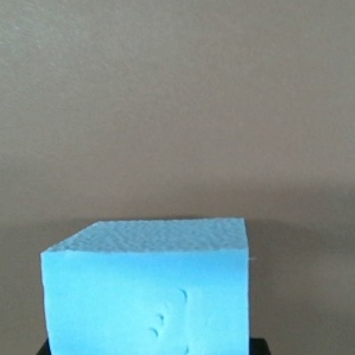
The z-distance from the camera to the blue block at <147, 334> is 0.13 m.
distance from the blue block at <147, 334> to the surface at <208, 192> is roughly 0.09 m
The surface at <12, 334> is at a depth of 0.22 m.
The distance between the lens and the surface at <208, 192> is 0.21 m.
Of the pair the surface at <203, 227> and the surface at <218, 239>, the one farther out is the surface at <203, 227>.
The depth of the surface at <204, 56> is 0.20 m.
